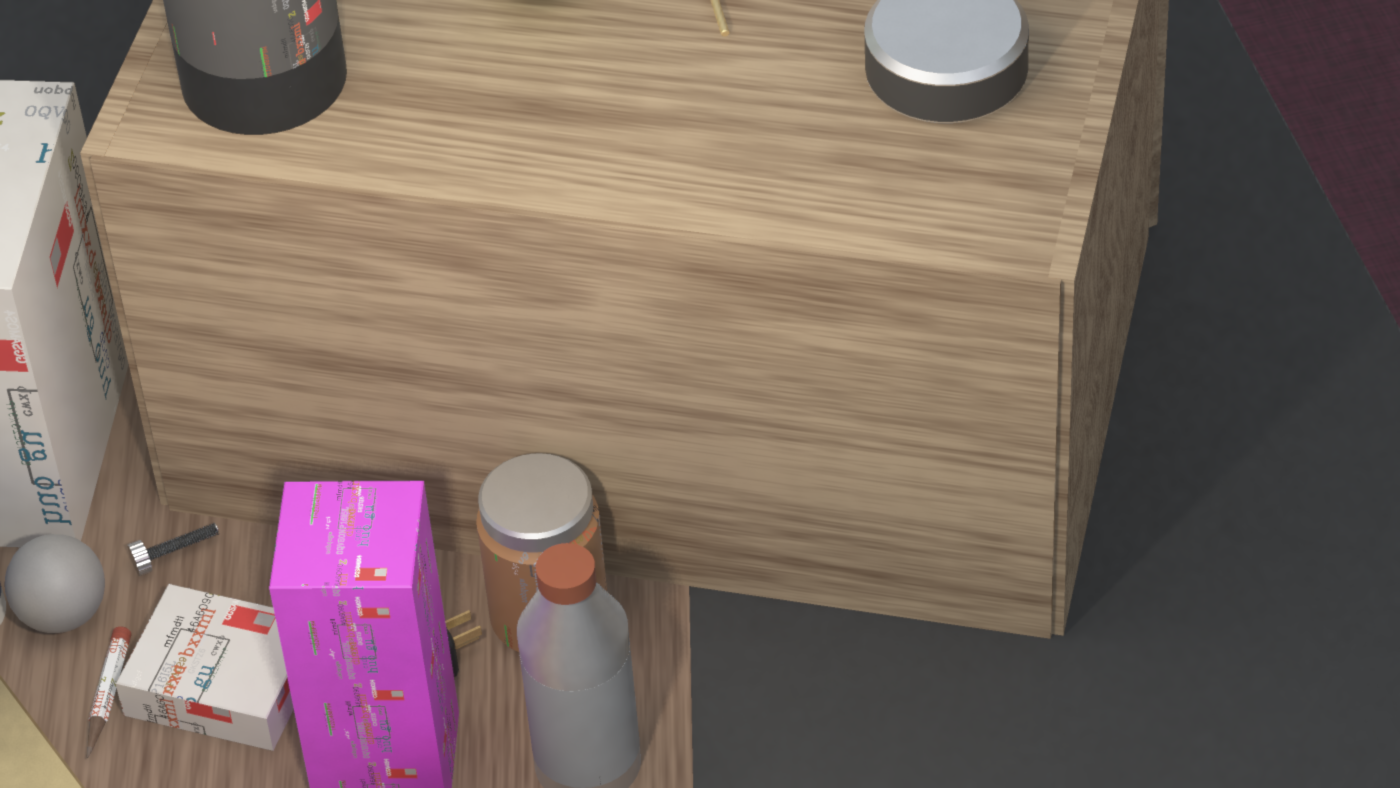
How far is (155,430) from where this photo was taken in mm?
2185

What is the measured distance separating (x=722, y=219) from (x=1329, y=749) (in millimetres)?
439

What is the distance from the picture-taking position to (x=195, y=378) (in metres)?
2.144

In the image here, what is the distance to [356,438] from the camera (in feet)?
7.055

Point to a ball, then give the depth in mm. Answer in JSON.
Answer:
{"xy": [54, 583], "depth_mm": 2140}

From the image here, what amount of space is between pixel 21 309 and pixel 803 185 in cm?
42.8

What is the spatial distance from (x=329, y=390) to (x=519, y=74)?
208mm

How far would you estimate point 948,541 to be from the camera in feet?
6.891

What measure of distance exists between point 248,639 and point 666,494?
0.241m

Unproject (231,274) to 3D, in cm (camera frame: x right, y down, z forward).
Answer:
(-24.8, -6.3, 207.3)

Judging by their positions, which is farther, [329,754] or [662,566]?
[662,566]

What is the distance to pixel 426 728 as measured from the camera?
2022mm

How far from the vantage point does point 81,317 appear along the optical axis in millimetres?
2205

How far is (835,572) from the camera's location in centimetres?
214.1

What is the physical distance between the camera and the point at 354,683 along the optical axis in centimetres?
199.6

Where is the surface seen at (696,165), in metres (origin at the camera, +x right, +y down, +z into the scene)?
(-0.002, -0.117, 2.006)
